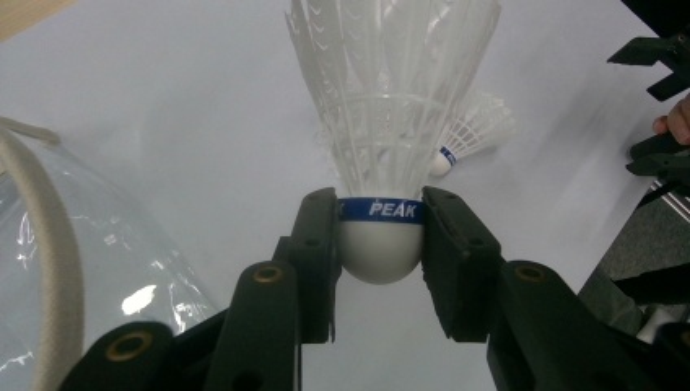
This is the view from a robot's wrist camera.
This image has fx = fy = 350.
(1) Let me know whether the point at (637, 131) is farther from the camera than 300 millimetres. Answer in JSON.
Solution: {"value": true}
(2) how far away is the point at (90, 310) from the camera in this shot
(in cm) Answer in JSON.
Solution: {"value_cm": 25.3}
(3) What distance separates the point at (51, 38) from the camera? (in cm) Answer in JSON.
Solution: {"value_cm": 28.8}
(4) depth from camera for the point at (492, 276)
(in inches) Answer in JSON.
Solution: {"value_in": 3.0}
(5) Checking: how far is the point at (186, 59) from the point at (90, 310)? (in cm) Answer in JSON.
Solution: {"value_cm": 21.4}
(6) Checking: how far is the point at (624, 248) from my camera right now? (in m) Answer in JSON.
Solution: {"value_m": 1.123}
